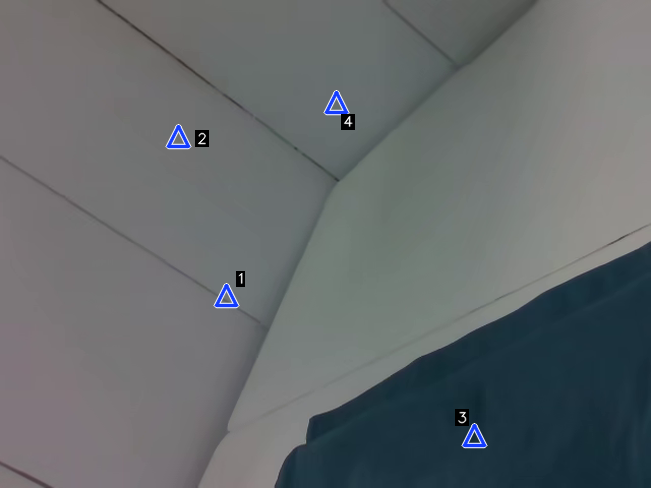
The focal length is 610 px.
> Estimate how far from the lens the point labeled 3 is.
44.0 cm.
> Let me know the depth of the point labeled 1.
110.7 cm.
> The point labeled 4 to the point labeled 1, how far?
41.5 cm.
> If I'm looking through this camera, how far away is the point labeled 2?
116.3 cm.
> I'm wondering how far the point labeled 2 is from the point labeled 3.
88.9 cm.
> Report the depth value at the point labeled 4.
116.5 cm.
